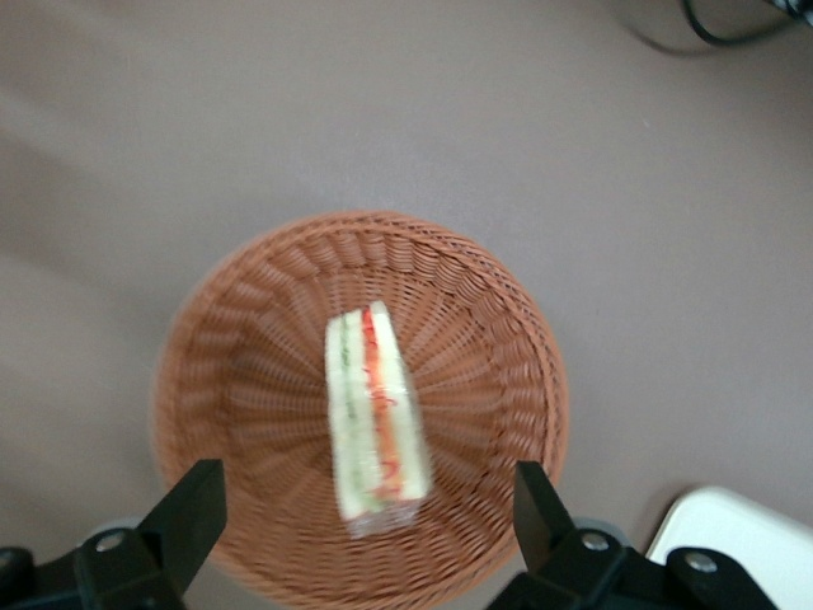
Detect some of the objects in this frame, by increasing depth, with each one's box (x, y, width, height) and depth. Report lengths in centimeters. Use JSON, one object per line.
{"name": "wrapped sandwich", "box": [325, 301, 107, 237], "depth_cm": 28.4}
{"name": "brown wicker basket", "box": [154, 212, 414, 398], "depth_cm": 38.2}
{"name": "white plastic object", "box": [647, 487, 166, 123], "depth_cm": 41.9}

